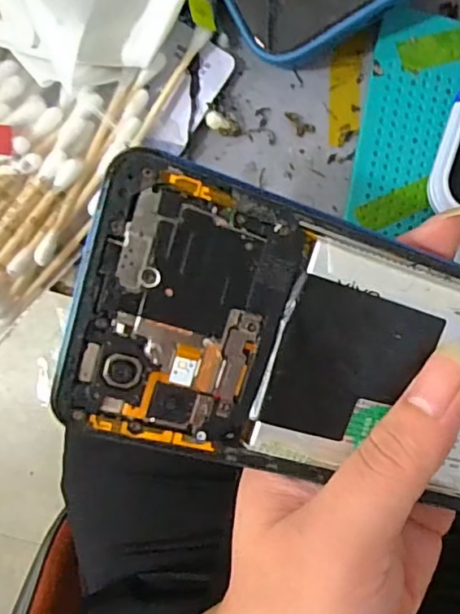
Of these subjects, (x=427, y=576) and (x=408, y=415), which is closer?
(x=408, y=415)

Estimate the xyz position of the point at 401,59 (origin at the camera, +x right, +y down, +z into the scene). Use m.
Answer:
(0.060, -0.082, 0.181)

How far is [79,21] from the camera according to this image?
0.172m

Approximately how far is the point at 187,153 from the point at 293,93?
41mm

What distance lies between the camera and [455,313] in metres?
0.147

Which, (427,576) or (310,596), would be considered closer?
(310,596)

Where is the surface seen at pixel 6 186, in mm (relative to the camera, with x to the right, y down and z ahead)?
(-64, -35, 191)

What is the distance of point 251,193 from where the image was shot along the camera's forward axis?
0.140 meters

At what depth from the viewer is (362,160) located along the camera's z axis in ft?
0.600

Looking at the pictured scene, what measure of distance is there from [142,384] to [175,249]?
1.42 inches

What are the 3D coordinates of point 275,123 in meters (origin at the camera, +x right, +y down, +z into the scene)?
(0.018, -0.061, 0.191)

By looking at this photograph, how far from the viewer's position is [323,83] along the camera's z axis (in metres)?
0.190

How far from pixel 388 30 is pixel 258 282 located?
0.103m

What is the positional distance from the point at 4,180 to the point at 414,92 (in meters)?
0.134

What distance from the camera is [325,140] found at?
0.621 feet

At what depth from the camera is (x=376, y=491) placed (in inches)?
5.30

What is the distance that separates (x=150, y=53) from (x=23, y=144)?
0.047 m

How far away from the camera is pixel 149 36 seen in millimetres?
181

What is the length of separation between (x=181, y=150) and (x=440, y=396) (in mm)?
115

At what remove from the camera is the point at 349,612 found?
132 millimetres

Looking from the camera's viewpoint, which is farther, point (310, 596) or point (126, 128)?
point (126, 128)
